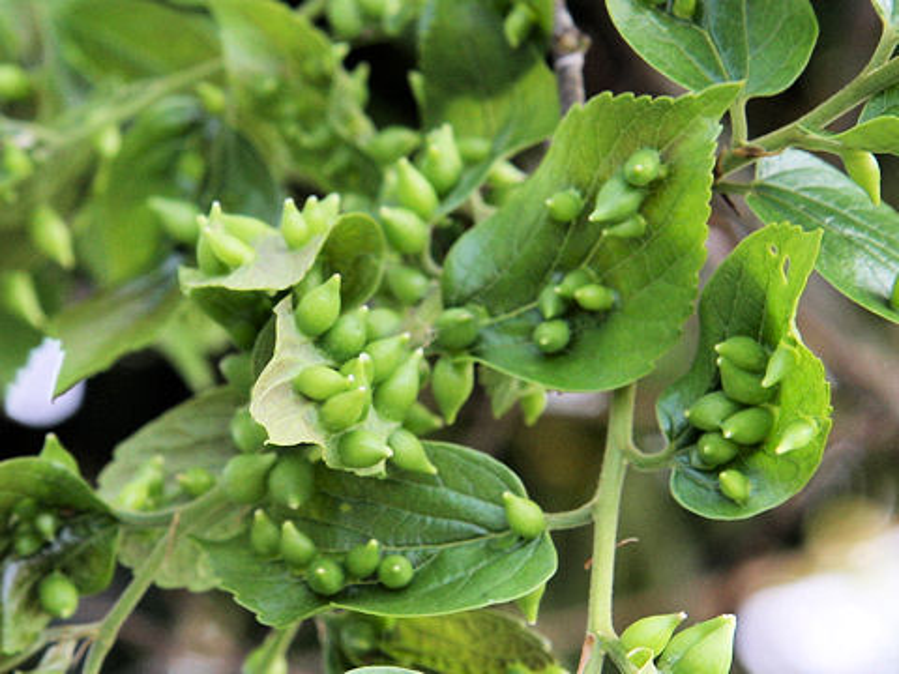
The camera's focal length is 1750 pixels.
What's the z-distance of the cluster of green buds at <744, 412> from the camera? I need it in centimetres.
It's about 22.6 centimetres away.
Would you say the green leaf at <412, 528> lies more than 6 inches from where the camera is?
yes
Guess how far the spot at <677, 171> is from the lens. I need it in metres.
Around 0.229 metres.
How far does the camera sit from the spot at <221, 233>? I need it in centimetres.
The depth is 23.0 centimetres.
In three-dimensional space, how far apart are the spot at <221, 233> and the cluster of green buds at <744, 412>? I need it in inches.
approx 2.8 inches
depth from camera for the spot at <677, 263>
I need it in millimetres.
About 234 millimetres.
